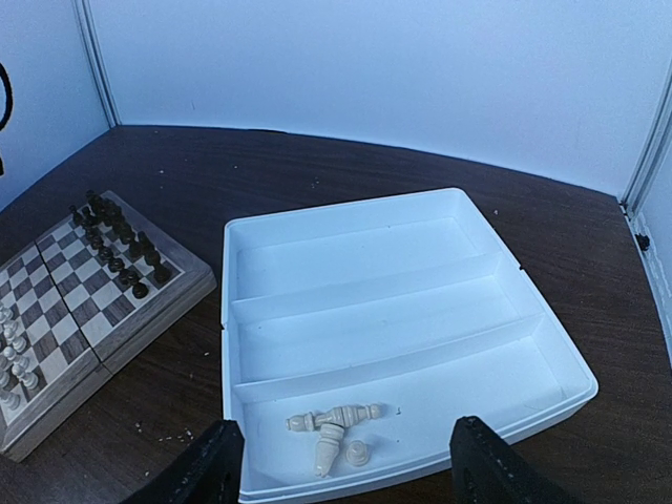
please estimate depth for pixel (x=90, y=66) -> 26.4 inches
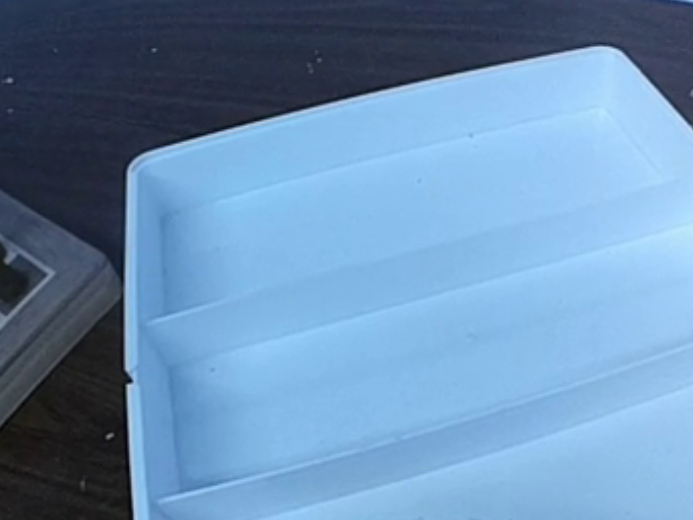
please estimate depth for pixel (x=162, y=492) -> 9.1 inches
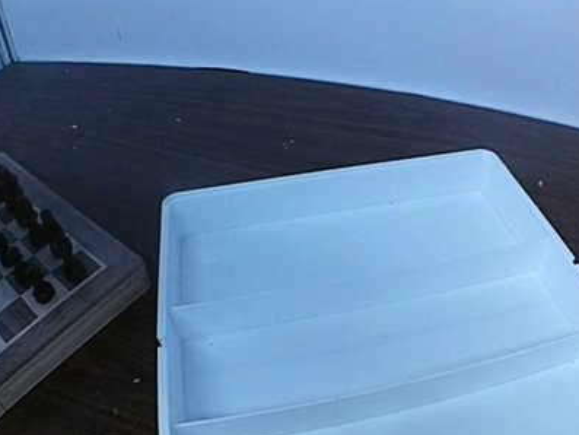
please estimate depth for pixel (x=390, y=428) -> 10.0 inches
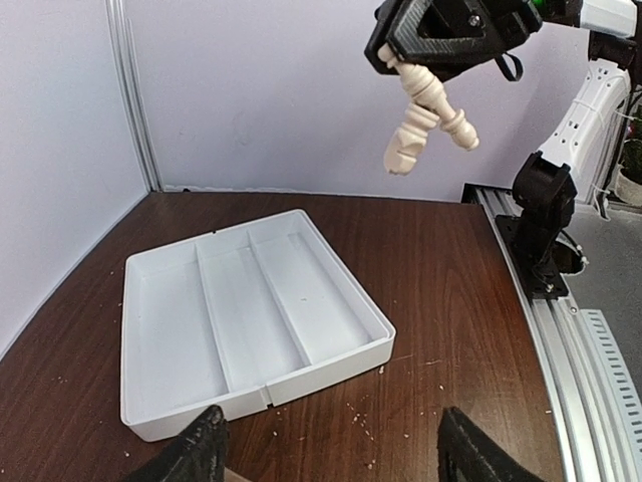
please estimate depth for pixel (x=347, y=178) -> 26.7 inches
